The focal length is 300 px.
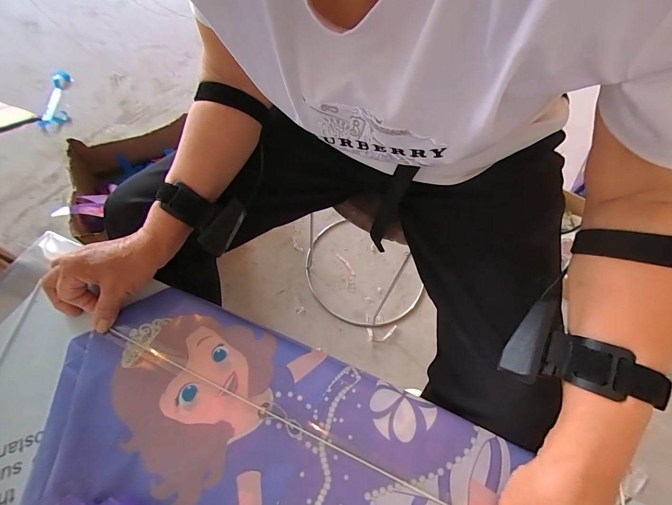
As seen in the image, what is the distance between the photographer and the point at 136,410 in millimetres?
286

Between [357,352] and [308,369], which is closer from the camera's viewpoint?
[308,369]

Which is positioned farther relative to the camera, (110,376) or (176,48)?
(176,48)

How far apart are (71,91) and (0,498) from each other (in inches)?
54.29

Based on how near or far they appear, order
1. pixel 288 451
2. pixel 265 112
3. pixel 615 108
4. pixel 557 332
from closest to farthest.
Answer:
1. pixel 615 108
2. pixel 557 332
3. pixel 288 451
4. pixel 265 112

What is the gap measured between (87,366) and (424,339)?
0.701 m

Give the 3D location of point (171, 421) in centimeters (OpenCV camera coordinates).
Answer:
(-15.7, 16.0, 28.5)

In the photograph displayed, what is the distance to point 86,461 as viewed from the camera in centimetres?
26.1

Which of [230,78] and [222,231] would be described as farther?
[222,231]

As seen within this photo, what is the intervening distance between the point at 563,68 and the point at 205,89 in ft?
1.090

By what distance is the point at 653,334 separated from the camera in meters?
0.195

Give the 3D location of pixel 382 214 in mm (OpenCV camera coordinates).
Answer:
(66, -53, 423)

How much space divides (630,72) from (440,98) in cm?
9.2

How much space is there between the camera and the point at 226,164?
33.6 centimetres

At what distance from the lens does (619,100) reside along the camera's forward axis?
183mm

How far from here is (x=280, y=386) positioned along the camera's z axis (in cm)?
30.8

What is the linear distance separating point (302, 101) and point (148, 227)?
209 mm

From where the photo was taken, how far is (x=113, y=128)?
1.052 meters

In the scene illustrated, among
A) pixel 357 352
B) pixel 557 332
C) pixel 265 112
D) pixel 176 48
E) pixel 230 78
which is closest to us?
pixel 557 332

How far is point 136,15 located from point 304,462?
74.50 inches

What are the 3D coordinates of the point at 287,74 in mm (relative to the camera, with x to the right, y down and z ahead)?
(-38, -139, 233)

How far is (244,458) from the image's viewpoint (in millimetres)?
274

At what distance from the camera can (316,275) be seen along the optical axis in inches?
33.92
